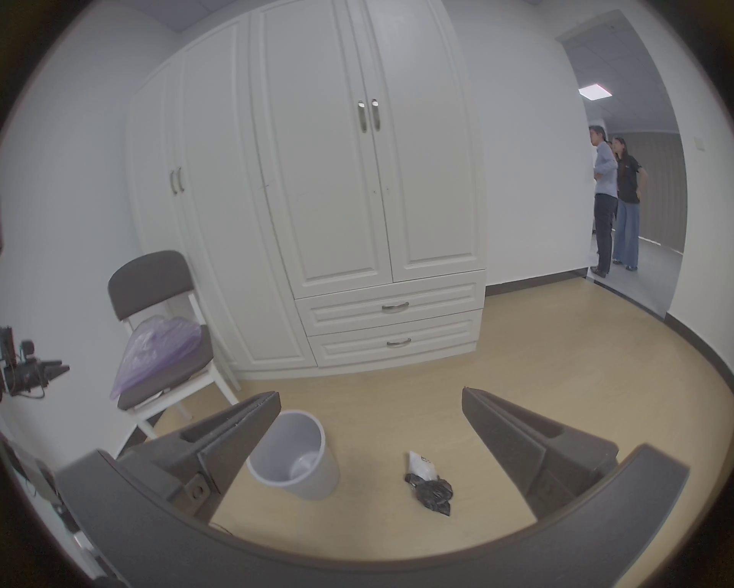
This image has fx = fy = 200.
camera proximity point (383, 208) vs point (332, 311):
point (383, 208)
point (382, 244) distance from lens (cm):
69.8
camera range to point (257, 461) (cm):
39.8
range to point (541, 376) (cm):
67.4
